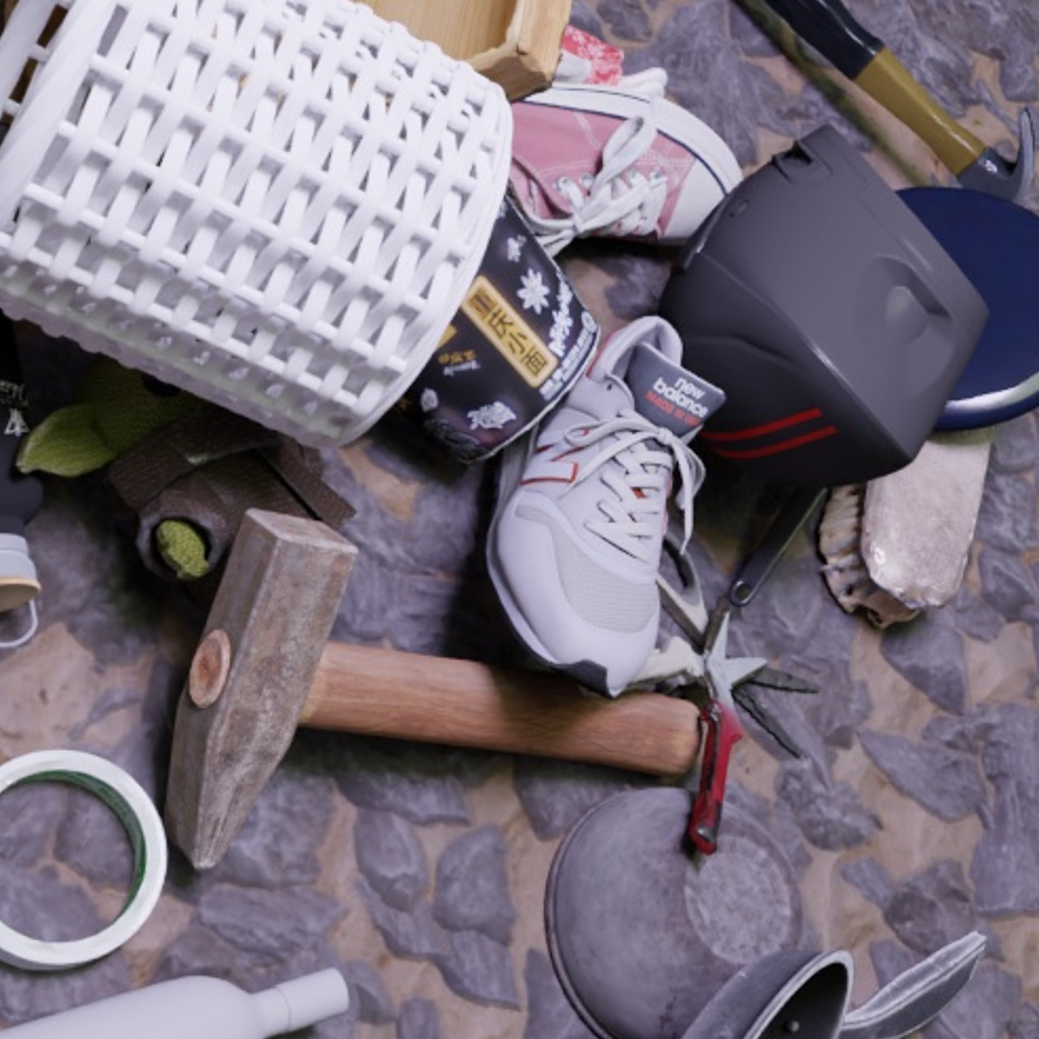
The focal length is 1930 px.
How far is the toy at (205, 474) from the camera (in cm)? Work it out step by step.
Edges: (29, 371), (353, 515)
Physical size ≈ 16.7 cm
Size in pixels = √((353 − 29)² + (515 − 371)²) = 355 px
Distance = focal length × physical size ÷ size in pixels = 1930 × 16.7 ÷ 355 = 90.8 cm
